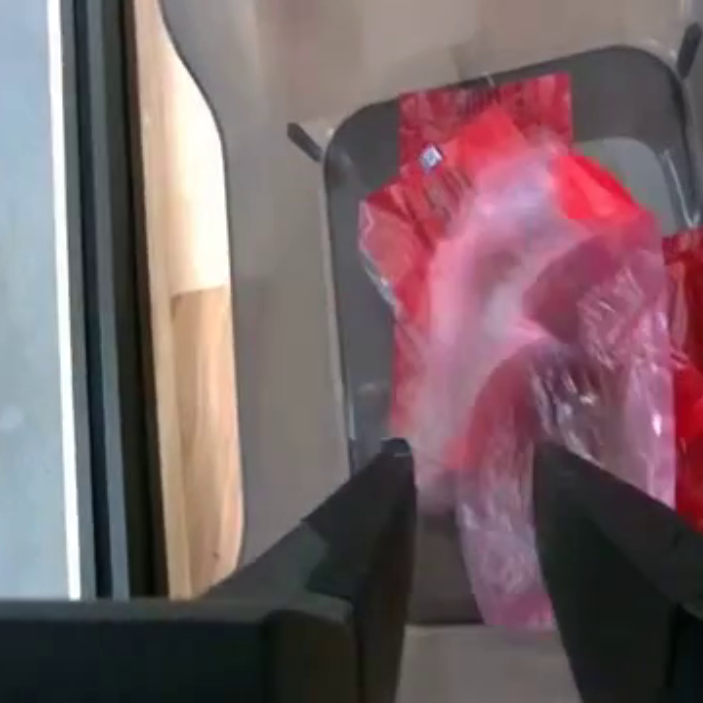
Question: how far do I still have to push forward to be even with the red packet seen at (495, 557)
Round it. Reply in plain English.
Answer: The red packet seen at (495, 557) lies ahead of the gripper tips, along the gripper axis, by 5 cm.

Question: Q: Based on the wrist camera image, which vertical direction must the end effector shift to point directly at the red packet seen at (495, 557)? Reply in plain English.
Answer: In image space, the end effector points at the red packet seen at (495, 557) after moving down.

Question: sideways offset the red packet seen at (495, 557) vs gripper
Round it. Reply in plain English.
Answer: In the left-right direction, the red packet seen at (495, 557) is displaced from the claw by 1 cm right.

